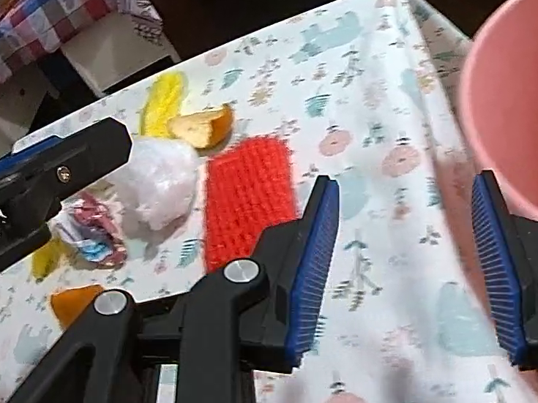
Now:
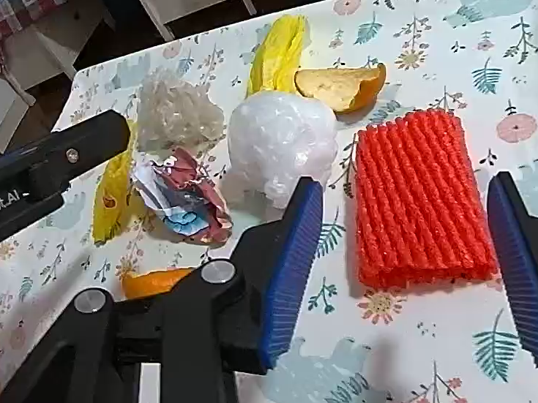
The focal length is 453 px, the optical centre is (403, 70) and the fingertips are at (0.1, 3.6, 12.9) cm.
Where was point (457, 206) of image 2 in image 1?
[272, 214]
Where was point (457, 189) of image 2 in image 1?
[274, 201]
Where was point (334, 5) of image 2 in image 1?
[205, 58]
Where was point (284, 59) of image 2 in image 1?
[161, 110]
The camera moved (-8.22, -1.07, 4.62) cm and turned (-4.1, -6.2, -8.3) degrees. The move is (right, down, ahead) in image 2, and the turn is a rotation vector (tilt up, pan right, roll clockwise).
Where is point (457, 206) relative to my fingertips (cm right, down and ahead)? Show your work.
In image 1: (272, 214)
Lens distortion: too large to triangulate
Depth: about 20.2 cm
Right of the camera: about 2.5 cm
Down from the camera: about 6.3 cm
From the fingertips = (right, down, depth) - fingertips = (2.5, 6.3, 20.2) - (0.1, 3.6, 12.9) = (2.4, 2.7, 7.3) cm
Is that point where the fingertips would close? no
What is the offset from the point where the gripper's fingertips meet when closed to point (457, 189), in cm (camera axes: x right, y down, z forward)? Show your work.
In image 1: (274, 201)
Lens distortion: too large to triangulate
Depth: about 20.8 cm
Right of the camera: about 2.6 cm
Down from the camera: about 5.6 cm
From the fingertips = (right, down, depth) - fingertips = (2.6, 5.6, 20.8) - (0.1, 3.6, 12.9) = (2.5, 2.0, 7.9) cm
Is that point where the fingertips would close? no
